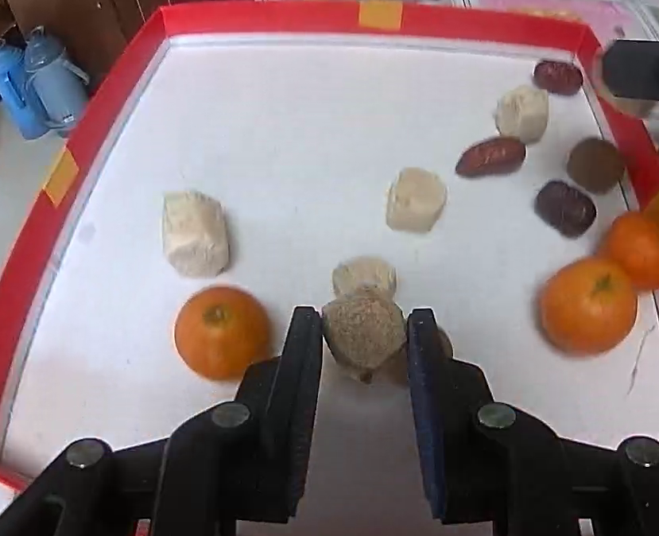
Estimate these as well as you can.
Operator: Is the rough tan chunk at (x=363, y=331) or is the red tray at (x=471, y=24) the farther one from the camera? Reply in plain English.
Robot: Between the rough tan chunk at (x=363, y=331) and the red tray at (x=471, y=24), the object deeper in the scene is the red tray.
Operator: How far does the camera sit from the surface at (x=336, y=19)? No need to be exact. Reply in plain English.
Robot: The estimated depth of the surface at (x=336, y=19) from the camera is 0.25 m.
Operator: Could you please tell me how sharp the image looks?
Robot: Slightly soft and grainy
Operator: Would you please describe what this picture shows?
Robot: A black two-fingered gripper holds a rough tan piece above a white surface with a red border, where orange fruits, pale chunks and dark reddish-brown dried fruits are scattered.
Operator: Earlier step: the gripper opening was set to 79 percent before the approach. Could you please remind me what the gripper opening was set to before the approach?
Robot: The gripper opening was set to 79 percent.
